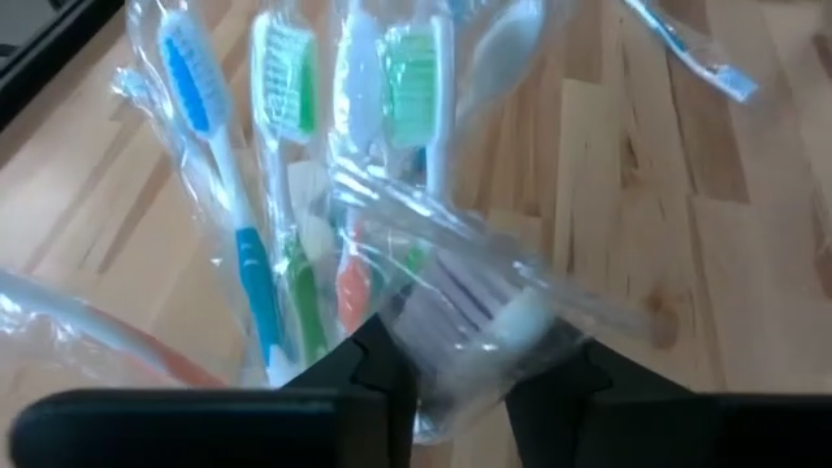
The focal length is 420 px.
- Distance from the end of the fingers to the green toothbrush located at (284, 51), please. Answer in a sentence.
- The Euclidean distance from the gripper fingertips to the green toothbrush located at (284, 51) is 7.9 centimeters.
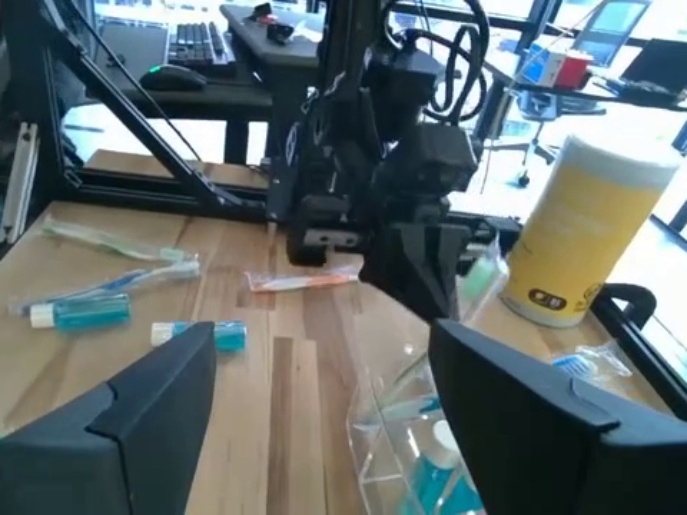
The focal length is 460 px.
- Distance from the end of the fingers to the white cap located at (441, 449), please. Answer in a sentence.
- The Euclidean distance from the gripper fingertips to the white cap located at (441, 449) is 22.5 centimeters.
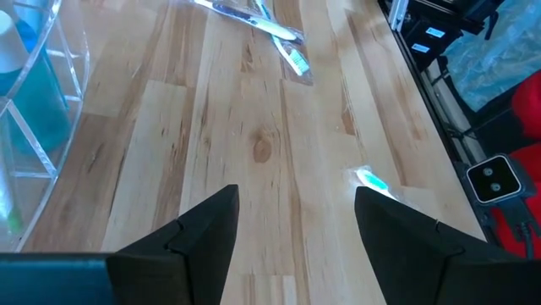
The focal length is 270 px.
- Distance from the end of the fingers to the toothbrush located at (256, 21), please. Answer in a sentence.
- The Euclidean distance from the gripper fingertips to the toothbrush located at (256, 21) is 29.2 centimeters.
